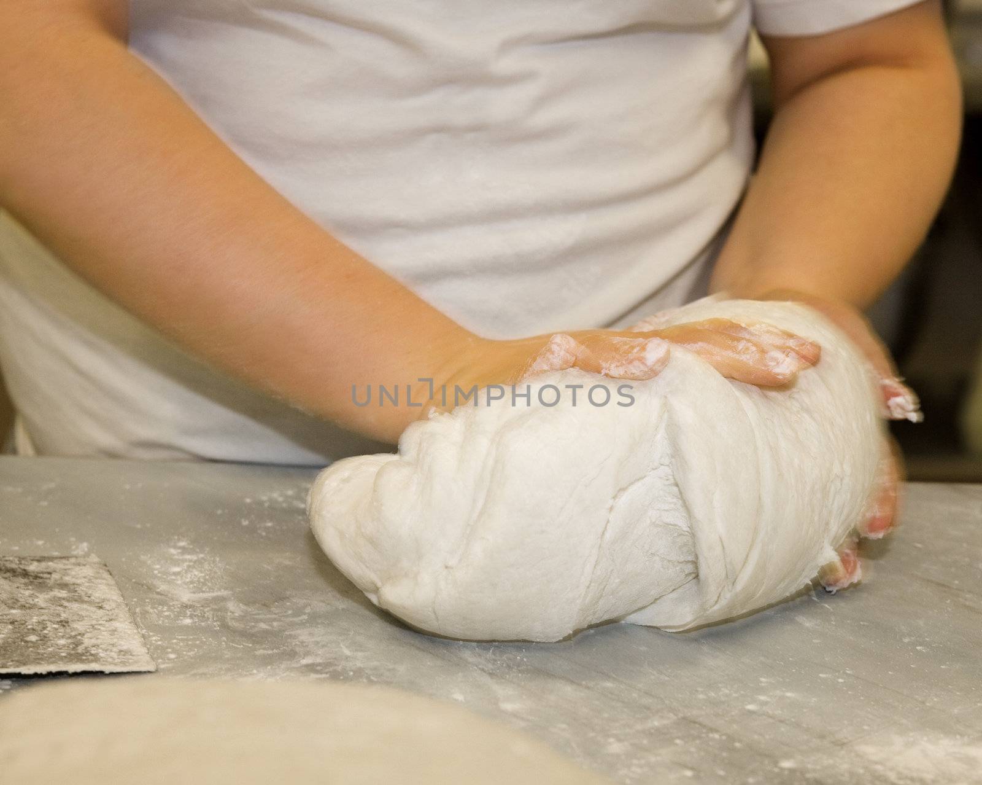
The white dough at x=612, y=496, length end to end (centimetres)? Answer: roughly 27.0cm
